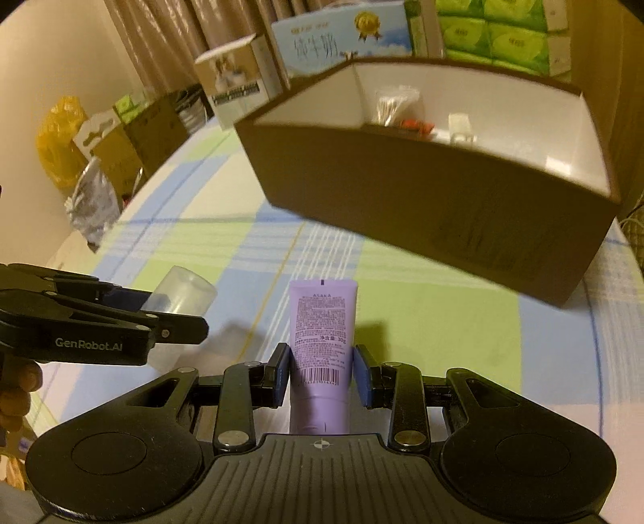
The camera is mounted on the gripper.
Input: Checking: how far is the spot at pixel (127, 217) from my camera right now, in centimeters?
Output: ~48.9cm
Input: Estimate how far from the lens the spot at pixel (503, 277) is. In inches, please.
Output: ~8.5in
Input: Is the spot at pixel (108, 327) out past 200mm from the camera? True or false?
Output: false
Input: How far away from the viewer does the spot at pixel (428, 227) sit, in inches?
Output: ~9.1in
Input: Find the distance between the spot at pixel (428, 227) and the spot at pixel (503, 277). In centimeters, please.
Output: ~7.6cm
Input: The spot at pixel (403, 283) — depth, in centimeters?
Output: ~25.4cm
